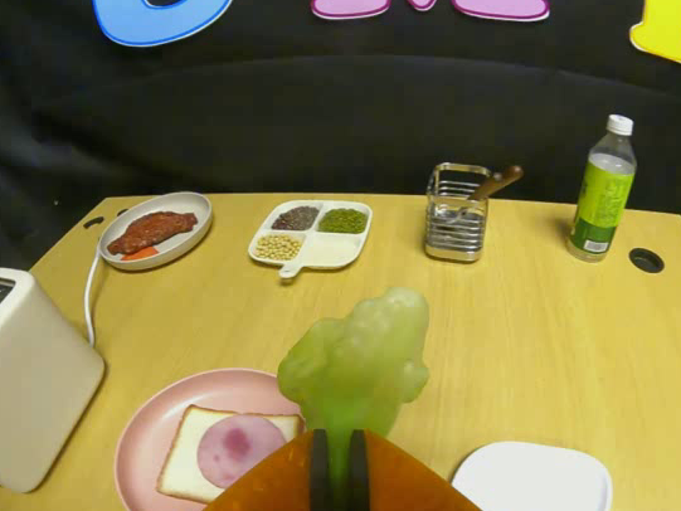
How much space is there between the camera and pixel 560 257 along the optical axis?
0.513 metres

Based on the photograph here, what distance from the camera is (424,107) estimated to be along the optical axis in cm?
62.8

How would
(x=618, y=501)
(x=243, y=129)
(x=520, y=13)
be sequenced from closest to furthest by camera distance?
(x=618, y=501), (x=520, y=13), (x=243, y=129)

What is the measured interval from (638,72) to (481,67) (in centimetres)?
29.9

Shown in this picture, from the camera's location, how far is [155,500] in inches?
10.14

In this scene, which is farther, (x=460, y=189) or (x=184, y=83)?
(x=184, y=83)

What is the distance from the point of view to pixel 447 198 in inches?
18.79

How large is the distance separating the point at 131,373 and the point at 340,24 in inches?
24.80

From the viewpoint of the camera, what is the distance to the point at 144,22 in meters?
0.563

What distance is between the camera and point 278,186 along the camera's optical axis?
0.770 meters

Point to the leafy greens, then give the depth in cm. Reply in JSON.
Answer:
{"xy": [359, 364], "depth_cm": 16.2}

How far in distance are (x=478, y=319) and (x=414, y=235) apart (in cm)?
19.0

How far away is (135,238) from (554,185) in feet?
2.445

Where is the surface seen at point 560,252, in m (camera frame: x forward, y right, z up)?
(0.524, 0.309, 0.008)

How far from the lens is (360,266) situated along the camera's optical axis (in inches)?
21.22

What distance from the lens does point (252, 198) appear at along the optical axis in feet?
2.404

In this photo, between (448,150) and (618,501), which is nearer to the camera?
(618,501)

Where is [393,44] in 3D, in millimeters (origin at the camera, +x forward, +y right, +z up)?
(564, 80, 379)
